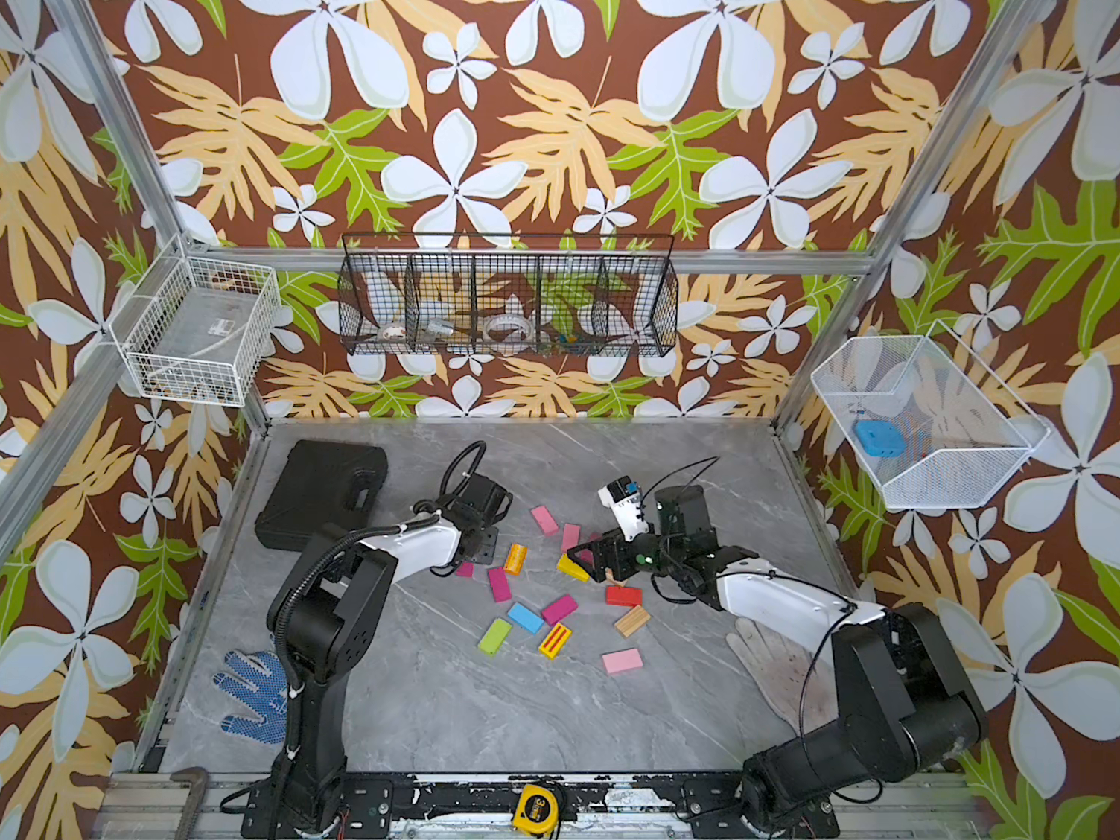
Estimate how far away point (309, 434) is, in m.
1.204
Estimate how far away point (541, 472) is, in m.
1.146
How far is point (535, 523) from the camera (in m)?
1.055
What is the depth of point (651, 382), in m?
1.193
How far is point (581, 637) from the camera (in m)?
0.918
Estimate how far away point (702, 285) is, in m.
1.006
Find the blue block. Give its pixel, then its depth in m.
(529, 620), 0.922 m
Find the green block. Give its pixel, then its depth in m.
(490, 643), 0.902 m
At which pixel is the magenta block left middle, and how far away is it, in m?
(498, 580), 0.982 m
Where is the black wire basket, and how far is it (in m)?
(476, 295), 0.987 m
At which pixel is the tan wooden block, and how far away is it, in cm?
(637, 616), 92.8 cm
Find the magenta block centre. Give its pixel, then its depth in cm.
(561, 608), 94.9 cm
